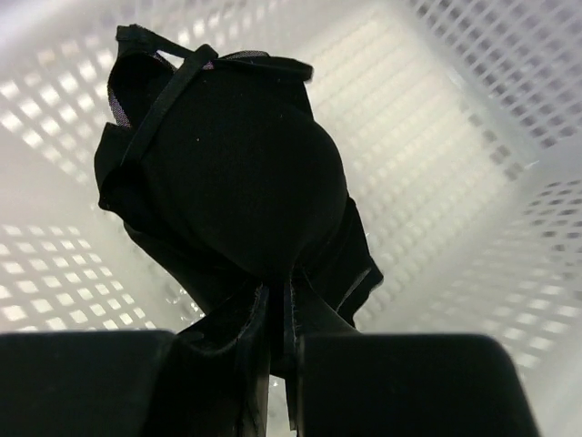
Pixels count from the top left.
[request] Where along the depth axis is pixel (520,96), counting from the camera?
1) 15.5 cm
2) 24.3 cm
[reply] 2) 24.3 cm
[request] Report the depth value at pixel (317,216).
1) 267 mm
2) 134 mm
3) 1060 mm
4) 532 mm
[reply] 2) 134 mm
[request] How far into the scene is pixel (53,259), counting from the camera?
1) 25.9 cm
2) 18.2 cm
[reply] 2) 18.2 cm
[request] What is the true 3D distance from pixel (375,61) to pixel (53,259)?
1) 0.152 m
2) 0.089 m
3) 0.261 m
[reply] 3) 0.261 m
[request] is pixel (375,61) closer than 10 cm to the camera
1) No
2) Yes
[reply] 1) No
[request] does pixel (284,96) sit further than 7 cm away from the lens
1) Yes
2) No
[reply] 1) Yes
